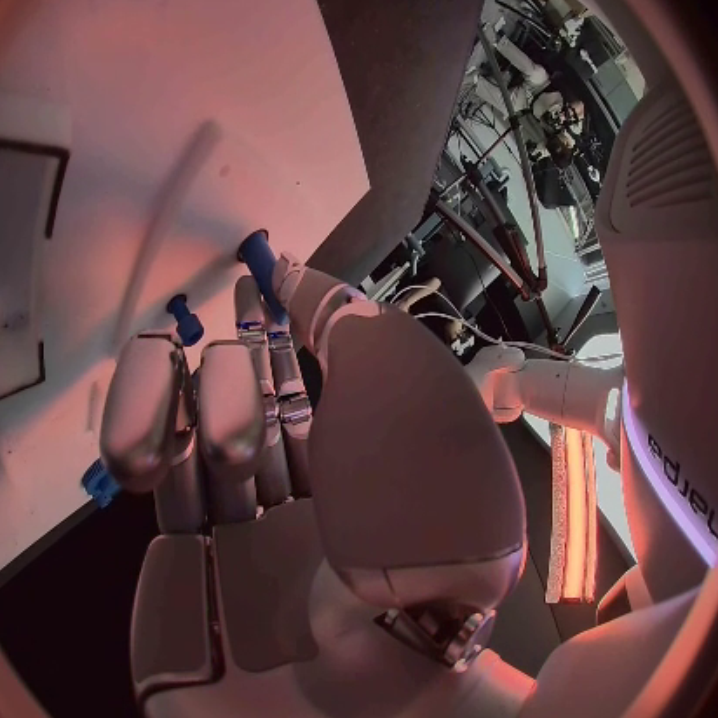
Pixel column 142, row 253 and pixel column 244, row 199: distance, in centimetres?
5

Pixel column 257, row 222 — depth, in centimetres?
11

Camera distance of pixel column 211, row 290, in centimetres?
12

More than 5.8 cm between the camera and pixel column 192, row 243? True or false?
true

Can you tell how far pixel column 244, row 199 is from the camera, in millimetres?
93

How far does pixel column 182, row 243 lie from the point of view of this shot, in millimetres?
77

